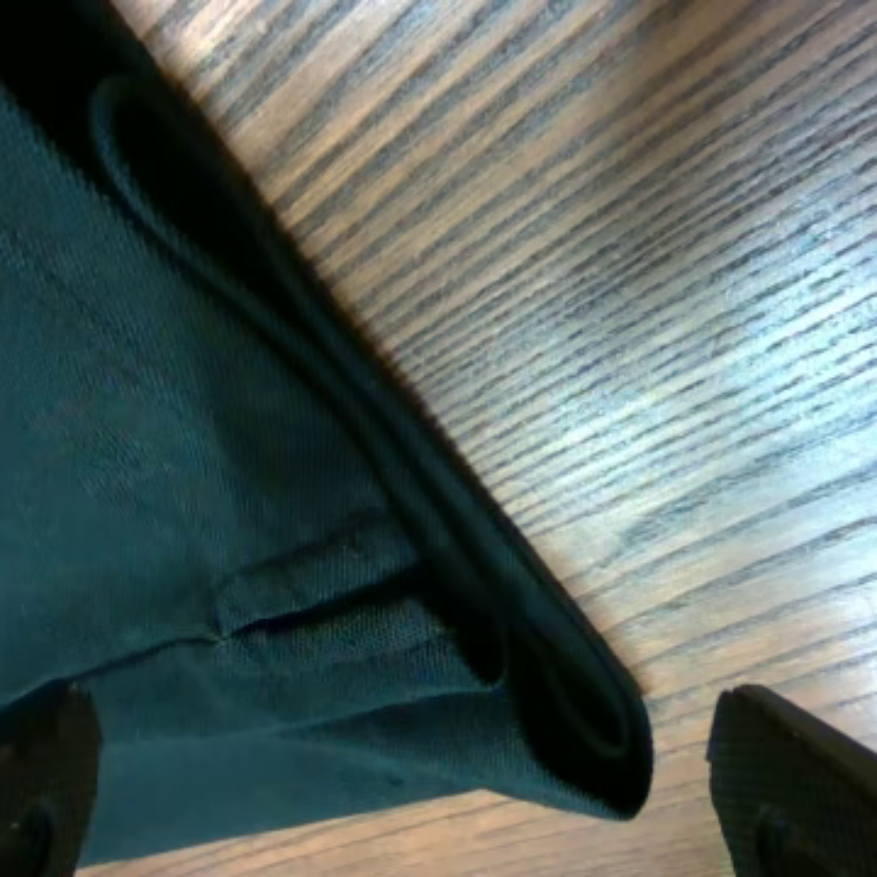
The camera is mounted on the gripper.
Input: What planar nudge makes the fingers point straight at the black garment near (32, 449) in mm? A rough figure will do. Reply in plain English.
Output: About 67 millimetres to the left and 10 millimetres up.
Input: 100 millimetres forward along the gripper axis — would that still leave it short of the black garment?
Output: no
